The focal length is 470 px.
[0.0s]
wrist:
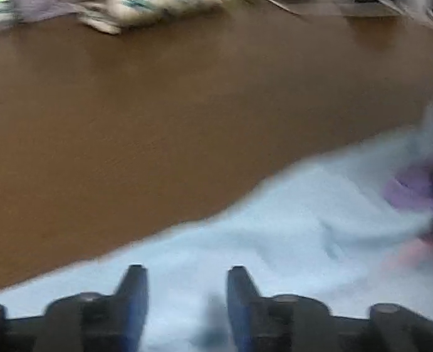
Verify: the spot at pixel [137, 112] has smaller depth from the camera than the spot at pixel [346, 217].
No

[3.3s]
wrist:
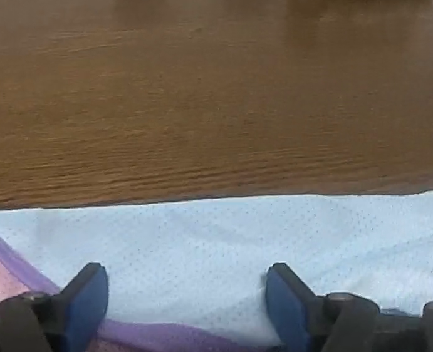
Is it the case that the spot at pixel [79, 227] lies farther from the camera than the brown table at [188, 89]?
No

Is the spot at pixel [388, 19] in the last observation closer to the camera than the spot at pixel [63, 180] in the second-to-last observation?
No

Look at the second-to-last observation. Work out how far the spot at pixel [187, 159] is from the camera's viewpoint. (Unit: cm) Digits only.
30.6

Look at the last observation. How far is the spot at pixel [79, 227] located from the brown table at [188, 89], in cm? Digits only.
13.2

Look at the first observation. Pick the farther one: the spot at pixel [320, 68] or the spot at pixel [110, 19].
spot at pixel [110, 19]

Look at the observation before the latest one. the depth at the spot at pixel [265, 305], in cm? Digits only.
11.3

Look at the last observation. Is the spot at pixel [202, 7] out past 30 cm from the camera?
Yes

